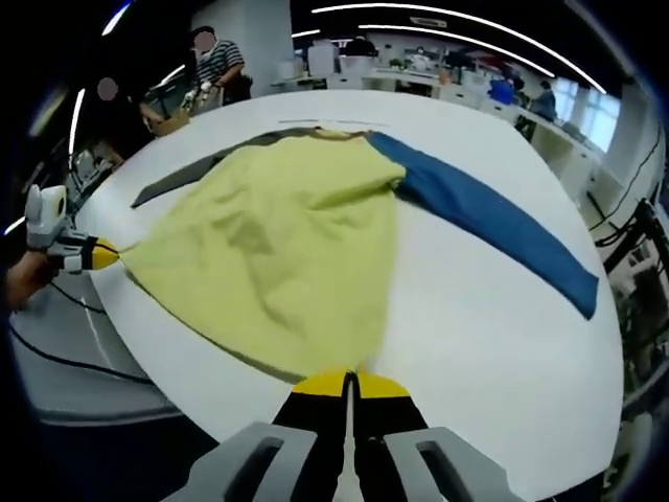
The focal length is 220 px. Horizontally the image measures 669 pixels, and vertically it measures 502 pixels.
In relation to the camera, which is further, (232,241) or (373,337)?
(232,241)

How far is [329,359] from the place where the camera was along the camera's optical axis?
13.6 centimetres

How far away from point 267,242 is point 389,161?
0.193 meters

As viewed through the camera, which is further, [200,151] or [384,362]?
[200,151]

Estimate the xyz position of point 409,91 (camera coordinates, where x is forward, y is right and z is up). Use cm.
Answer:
(317.3, 124.7, 344.8)

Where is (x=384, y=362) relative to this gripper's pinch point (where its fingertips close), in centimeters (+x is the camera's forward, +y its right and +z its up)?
(1.3, 1.5, -0.8)

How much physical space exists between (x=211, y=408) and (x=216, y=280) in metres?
0.115

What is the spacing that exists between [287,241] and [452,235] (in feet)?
0.519

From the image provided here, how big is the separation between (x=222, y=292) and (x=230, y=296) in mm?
11

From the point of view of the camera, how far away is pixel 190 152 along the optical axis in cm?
43.5

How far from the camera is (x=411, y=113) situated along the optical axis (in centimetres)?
44.7

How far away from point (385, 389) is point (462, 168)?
1.062 feet

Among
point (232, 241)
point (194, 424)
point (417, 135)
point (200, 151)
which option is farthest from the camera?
point (200, 151)

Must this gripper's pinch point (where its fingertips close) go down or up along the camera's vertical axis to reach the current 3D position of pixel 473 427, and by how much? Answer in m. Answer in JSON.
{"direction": "down", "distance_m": 0.054}

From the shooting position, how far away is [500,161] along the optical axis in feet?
1.000

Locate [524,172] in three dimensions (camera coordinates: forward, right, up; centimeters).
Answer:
(29.0, 34.1, 18.4)

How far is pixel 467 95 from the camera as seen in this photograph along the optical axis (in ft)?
4.500

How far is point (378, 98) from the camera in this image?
1.832 feet

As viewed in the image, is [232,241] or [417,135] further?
[417,135]

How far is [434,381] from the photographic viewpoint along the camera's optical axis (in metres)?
0.129

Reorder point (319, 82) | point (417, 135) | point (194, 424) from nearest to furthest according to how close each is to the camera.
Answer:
point (194, 424) → point (417, 135) → point (319, 82)

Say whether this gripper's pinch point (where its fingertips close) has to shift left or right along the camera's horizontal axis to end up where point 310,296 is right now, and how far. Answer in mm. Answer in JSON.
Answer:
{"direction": "left", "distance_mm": 37}

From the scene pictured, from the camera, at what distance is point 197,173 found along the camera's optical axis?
1.092ft

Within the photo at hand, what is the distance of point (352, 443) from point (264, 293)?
130 mm

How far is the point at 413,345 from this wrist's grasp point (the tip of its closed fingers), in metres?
0.041

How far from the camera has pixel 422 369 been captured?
13.5 cm

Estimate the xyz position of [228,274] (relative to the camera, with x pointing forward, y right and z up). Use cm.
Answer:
(18.8, -10.9, -0.5)
